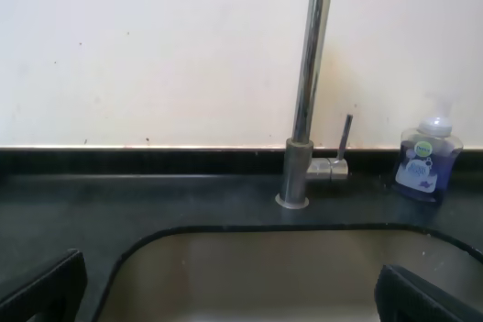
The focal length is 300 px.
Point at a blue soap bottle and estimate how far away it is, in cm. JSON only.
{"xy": [432, 147], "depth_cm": 44.0}
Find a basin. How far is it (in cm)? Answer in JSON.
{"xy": [271, 280], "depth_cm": 41.4}
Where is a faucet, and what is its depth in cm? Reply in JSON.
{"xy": [303, 169], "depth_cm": 40.6}
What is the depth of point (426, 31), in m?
0.458
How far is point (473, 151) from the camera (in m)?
0.539
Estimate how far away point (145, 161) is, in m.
0.490
